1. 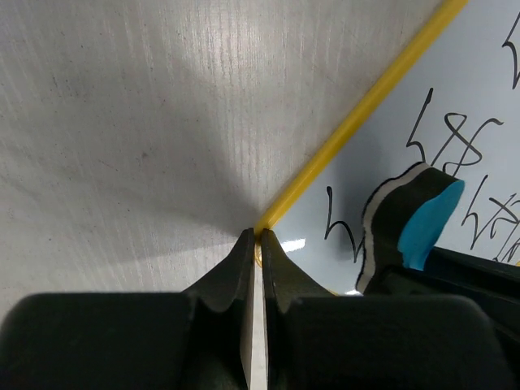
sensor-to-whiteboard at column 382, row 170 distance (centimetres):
15.5
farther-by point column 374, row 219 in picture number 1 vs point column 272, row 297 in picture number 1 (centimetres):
5.3
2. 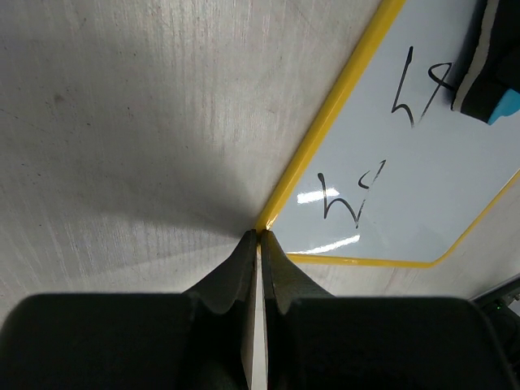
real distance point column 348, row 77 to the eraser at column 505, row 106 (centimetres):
7.6
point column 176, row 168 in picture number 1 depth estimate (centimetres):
12.4
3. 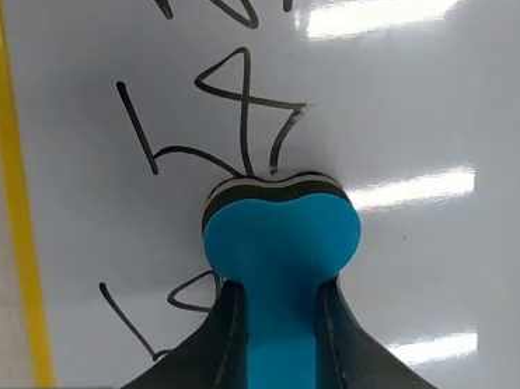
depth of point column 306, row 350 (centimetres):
13.9
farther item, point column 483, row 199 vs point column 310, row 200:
point column 483, row 199
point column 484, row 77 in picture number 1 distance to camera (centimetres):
14.5
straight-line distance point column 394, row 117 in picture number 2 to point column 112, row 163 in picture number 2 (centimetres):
11.7
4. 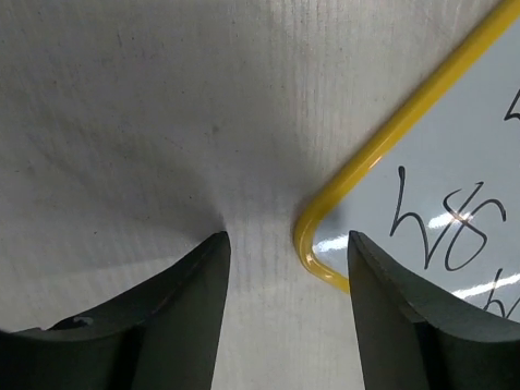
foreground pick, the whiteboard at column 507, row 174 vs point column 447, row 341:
point column 447, row 341
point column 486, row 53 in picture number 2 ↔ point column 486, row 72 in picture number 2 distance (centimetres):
0.8
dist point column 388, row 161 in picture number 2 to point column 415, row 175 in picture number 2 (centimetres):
2.9
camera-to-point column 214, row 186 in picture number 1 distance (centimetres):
13.3
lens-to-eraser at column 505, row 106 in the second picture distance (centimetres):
13.6
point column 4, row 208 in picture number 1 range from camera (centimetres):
11.3
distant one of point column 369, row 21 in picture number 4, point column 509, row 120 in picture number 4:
point column 509, row 120 in picture number 4
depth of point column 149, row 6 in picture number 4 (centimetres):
10.8
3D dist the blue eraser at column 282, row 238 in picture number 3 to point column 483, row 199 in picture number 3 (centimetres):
6.4
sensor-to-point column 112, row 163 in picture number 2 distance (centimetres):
10.2
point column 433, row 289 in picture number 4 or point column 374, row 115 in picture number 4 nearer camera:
point column 433, row 289 in picture number 4
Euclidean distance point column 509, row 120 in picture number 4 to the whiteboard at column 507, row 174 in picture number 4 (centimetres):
2.5
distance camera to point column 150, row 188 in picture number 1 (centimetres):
12.6
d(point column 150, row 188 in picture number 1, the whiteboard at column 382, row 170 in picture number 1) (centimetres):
10.7
